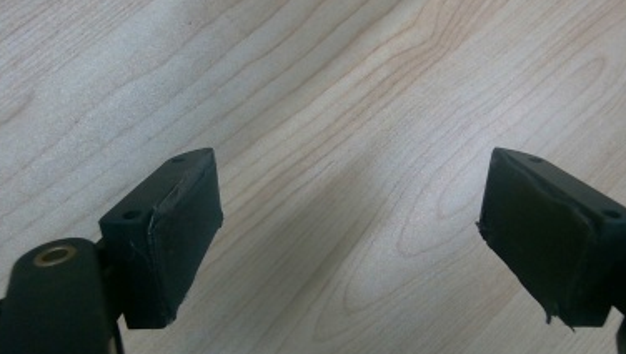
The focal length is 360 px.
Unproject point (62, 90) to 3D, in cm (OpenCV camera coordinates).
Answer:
(-8.6, -3.0, 12.7)

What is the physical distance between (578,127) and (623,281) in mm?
111

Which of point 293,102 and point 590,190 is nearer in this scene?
point 590,190

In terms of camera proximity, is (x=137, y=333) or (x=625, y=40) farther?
(x=625, y=40)

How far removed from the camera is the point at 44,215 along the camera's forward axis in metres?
0.124

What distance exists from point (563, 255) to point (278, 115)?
9.9 centimetres

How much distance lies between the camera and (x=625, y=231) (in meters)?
0.062

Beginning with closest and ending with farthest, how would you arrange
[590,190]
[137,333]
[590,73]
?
[590,190], [137,333], [590,73]

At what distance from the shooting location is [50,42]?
0.127m

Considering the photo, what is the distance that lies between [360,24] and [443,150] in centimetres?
6.0

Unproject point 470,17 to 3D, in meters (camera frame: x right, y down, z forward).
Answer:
(0.065, -0.066, 0.146)

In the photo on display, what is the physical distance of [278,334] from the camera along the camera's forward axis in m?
0.131

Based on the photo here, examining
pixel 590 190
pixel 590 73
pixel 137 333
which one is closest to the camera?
pixel 590 190

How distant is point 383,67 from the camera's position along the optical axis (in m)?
0.141

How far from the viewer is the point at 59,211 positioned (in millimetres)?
125

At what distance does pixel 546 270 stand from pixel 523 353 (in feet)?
0.301

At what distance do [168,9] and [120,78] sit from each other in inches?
1.20

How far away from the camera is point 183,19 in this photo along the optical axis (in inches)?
5.22

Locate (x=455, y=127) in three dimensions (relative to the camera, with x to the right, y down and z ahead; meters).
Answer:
(0.057, -0.020, 0.143)

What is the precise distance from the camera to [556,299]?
7.3cm

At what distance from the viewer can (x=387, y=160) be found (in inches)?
5.49

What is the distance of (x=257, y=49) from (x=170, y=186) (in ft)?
0.255

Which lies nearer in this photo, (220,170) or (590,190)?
(590,190)
